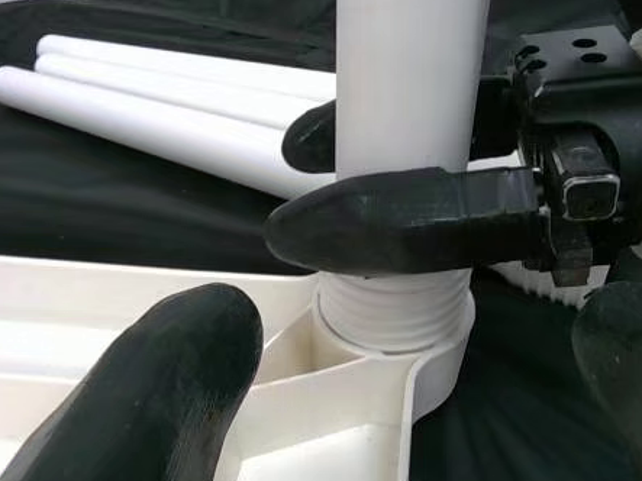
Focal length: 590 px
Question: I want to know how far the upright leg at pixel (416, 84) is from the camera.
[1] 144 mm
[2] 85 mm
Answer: [1]

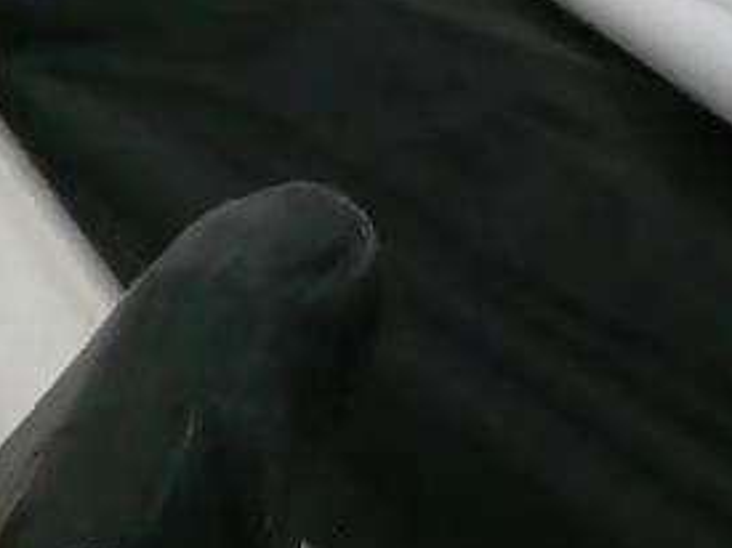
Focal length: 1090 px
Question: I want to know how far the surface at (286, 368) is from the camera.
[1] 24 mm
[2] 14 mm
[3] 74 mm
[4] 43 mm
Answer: [3]

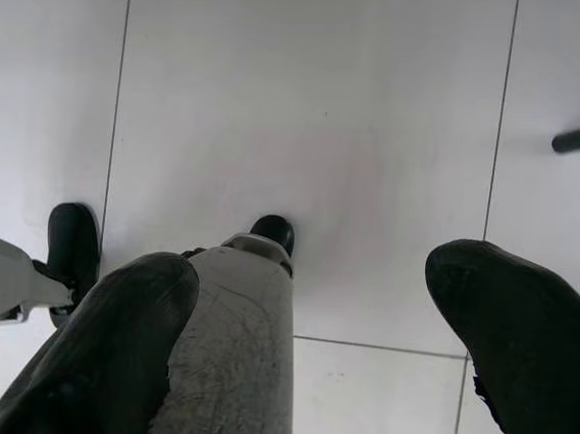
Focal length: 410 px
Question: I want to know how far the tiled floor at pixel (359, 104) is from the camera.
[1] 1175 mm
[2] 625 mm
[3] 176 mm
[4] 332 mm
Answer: [2]

